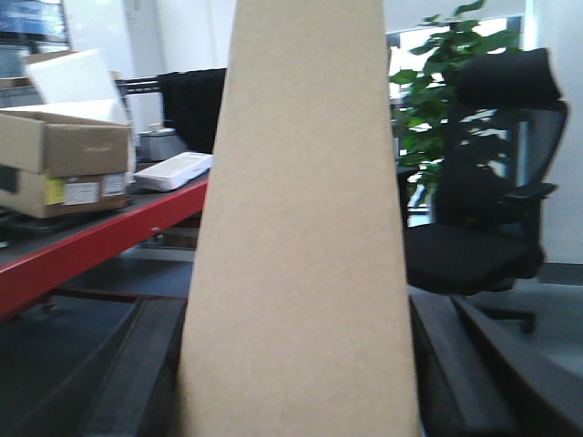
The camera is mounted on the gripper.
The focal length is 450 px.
When you look at this photo, can you tell me which of the two, the cardboard box at (301, 228) or pixel (434, 230), is positioned farther away from the camera that took it? Reply in plain English.
Answer:
In terms of distance to the camera, between the cardboard box at (301, 228) and pixel (434, 230) the larger belongs to pixel (434, 230).
depth of pixel (342, 212)
A rough figure will do. Reply in plain English.
Answer:
The estimated depth of pixel (342, 212) from the camera is 0.10 m.
I want to know how far pixel (480, 260) is from the camera. A rough figure will do. Reply in plain English.
Answer:
The depth of pixel (480, 260) is 1.59 m.
Would you say pixel (216, 204) lies more than 0.2 m from where the camera is? Return a boolean.
Answer:
False
I want to know how far pixel (480, 260) is from the cardboard box at (301, 228). A rough figure will do. Reply in plain English.
Answer:
Going straight from pixel (480, 260) to the cardboard box at (301, 228) covers 1.65 m.
is pixel (305, 62) closer than 0.06 m to the camera
Return a boolean.
Answer:
False
